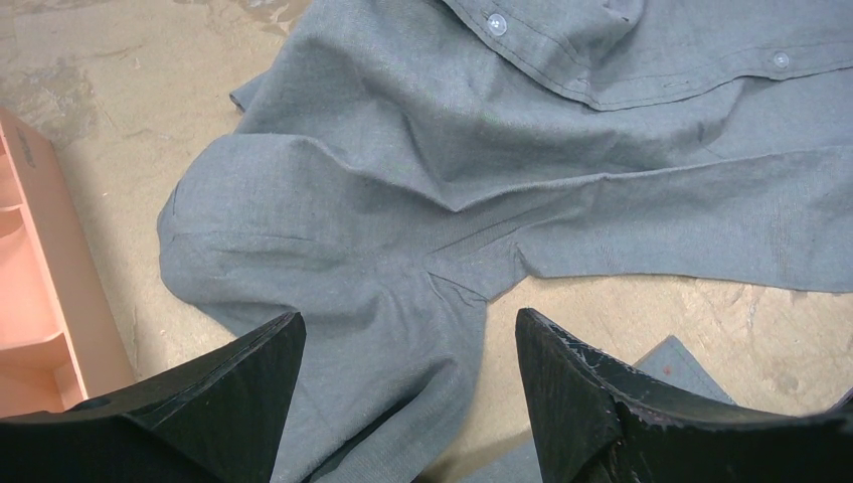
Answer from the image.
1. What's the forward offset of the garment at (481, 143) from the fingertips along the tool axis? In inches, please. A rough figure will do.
5 in
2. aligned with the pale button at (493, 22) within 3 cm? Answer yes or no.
no
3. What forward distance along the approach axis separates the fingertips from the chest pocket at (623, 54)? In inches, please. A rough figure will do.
9 in
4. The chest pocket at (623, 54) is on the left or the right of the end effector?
right
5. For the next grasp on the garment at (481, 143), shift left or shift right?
right
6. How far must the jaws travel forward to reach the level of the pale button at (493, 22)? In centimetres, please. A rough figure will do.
17 cm
